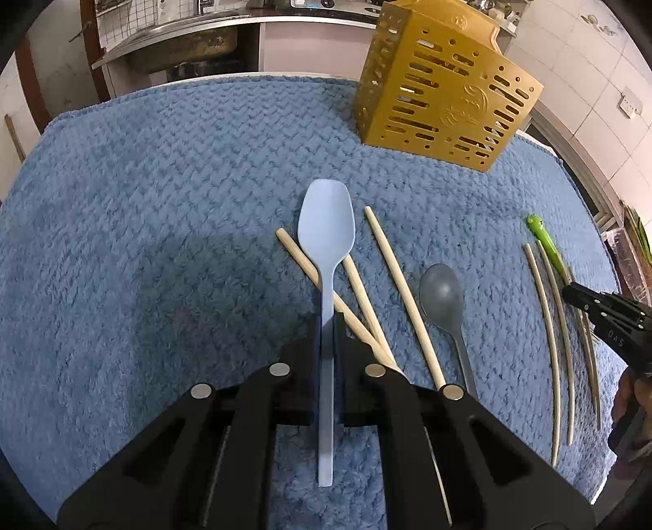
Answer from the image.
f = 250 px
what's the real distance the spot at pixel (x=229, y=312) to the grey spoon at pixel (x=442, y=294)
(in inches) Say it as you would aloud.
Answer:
five inches
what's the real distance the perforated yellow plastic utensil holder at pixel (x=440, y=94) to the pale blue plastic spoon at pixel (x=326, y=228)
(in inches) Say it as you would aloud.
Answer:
six inches
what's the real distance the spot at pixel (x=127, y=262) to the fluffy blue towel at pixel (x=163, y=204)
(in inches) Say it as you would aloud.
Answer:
two inches
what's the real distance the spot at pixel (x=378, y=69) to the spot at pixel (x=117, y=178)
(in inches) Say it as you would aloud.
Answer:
nine inches
